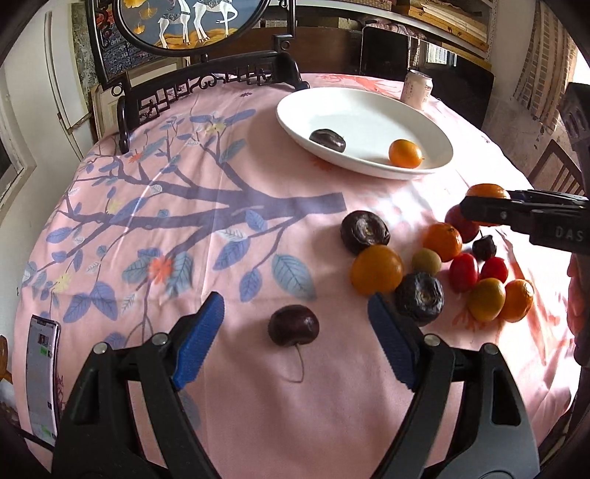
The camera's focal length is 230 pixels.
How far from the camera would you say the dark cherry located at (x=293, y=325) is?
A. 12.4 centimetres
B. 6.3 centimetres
A.
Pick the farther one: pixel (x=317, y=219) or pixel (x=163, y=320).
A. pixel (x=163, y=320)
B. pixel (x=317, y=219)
B.
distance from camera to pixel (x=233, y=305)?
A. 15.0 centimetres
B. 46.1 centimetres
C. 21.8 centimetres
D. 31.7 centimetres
A.
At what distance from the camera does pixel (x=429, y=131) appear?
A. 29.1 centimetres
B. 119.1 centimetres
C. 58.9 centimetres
A.
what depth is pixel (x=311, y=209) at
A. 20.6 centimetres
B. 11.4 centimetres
A.
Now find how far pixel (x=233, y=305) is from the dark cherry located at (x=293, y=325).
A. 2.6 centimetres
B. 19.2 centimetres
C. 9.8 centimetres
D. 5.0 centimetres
D.
